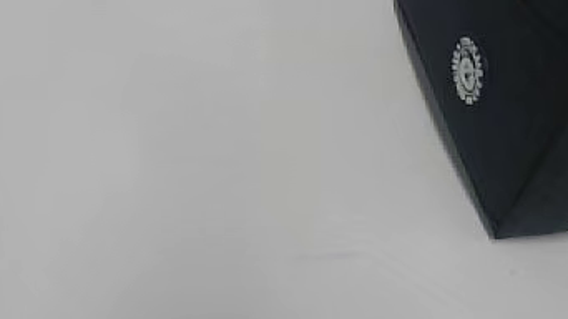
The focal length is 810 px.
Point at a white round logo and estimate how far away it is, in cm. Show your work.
Pixel: (469, 70)
Opposite edges: (468, 37), (468, 103)
Size in the image = 103 - 37 = 66 px
Actual size: about 3.1 cm
Distance from the camera = focal length * actual size / size in the image = 810 * 3.1 / 66 = 38.0 cm
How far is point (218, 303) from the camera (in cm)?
35.2
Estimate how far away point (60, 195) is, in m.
0.387
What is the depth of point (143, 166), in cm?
39.9
